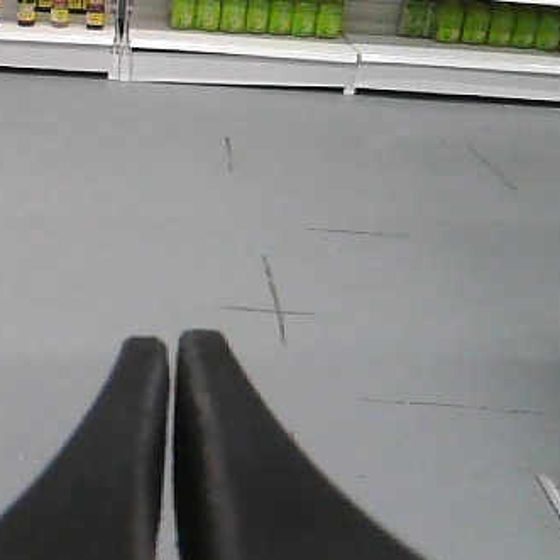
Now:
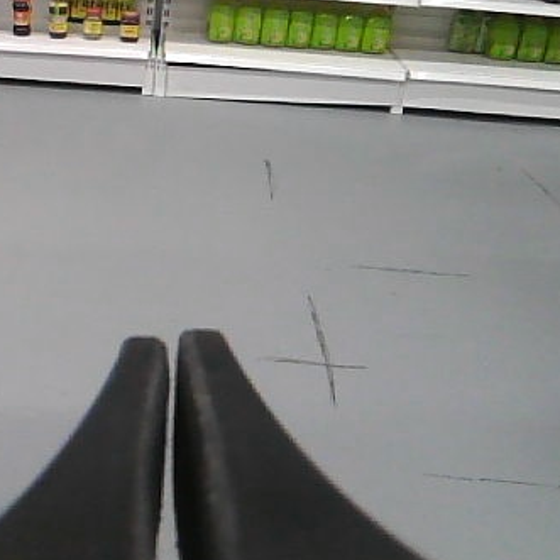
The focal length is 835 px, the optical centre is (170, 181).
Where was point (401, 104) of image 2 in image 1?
[354, 85]
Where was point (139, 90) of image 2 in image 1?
[105, 75]
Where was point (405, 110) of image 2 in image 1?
[357, 91]
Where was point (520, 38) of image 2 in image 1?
[464, 21]
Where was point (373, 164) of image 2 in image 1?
[325, 140]
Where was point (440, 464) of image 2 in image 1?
[376, 391]
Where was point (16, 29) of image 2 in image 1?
out of view
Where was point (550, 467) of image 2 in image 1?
[474, 392]
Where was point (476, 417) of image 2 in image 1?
[410, 352]
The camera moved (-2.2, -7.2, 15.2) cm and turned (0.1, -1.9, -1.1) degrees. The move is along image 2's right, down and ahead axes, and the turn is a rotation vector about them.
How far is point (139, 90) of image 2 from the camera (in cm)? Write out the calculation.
In image 1: (105, 75)
Lens distortion: small
With the camera's turn undone = (105, 75) rotated by (-0.1, 1.9, 1.1) degrees = (135, 76)
Disparity in y = 76 - 90 = -14 px
Pixels from centre = 76 - 181 = -105 px
Depth = (focal length × move down - pixels from centre × move ahead) / disparity = (835 × (-7.2) - (-105) × 15.2) / (-14) = (-6012 - (-1596)) / (-14) = -4416 / (-14) = 315.4 cm
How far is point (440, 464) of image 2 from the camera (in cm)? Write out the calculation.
In image 1: (376, 391)
Lens distortion: small
With the camera's turn undone = (376, 391) rotated by (-0.1, 1.9, 1.1) degrees = (402, 399)
Disparity in y = 399 - 464 = -65 px
Pixels from centre = 399 - 181 = 218 px
Depth = (focal length × move down - pixels from centre × move ahead) / disparity = (835 × (-7.2) - 218 × 15.2) / (-65) = (-6012 - 3313.6) / (-65) = -9325.6 / (-65) = 143.5 cm
